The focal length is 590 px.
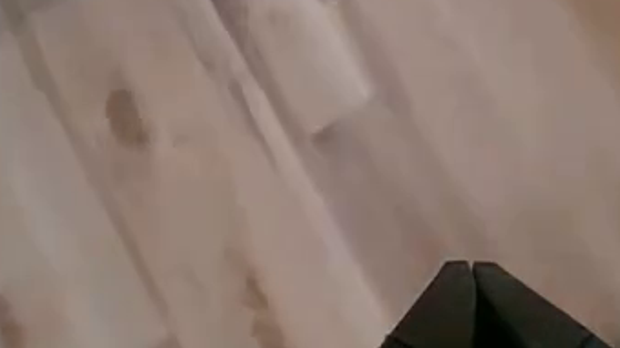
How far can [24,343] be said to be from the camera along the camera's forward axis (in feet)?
1.029

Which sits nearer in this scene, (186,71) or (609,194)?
(609,194)

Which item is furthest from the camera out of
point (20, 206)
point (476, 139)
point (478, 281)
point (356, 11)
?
point (20, 206)

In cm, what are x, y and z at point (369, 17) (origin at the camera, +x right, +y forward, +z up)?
(2.7, 26.7, 7.0)

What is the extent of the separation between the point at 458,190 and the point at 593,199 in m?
0.056

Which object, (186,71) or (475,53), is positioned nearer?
(475,53)

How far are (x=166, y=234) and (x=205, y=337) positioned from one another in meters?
0.051

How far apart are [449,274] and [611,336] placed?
0.537 feet

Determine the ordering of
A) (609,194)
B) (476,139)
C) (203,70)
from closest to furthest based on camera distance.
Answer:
(609,194) < (476,139) < (203,70)

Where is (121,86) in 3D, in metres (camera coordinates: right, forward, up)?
(-0.089, 0.308, 0.042)

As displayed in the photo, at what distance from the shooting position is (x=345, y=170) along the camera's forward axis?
10.42 inches

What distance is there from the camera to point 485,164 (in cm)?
24.3

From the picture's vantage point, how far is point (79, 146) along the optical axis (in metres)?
0.313

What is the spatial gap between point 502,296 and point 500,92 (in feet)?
0.574

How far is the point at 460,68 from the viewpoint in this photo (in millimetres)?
250

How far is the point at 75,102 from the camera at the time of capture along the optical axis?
317mm

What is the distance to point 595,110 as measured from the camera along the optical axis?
0.228m

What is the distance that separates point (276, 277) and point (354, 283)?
1.43 inches

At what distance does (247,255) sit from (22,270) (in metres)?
0.118

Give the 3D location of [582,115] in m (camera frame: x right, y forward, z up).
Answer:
(0.112, 0.230, 0.024)

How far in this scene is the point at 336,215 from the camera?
26.4cm

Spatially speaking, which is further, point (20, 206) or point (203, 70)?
point (20, 206)

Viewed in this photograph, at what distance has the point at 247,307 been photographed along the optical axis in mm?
275
